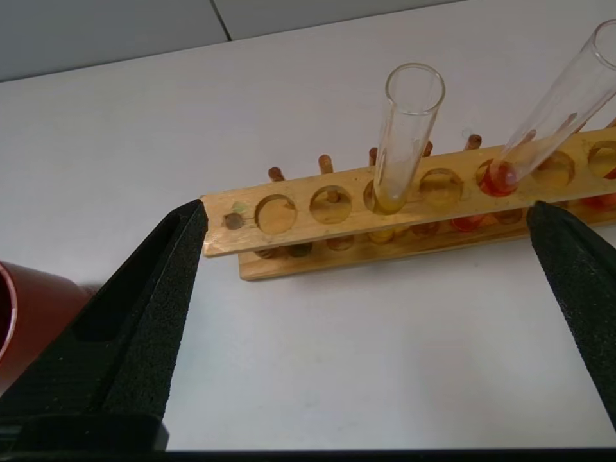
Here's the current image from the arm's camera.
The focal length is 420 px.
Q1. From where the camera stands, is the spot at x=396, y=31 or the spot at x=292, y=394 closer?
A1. the spot at x=292, y=394

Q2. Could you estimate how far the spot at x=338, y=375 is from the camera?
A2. around 281 mm

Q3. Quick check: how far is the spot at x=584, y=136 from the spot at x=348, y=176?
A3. around 130 mm

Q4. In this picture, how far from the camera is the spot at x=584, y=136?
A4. around 213 mm

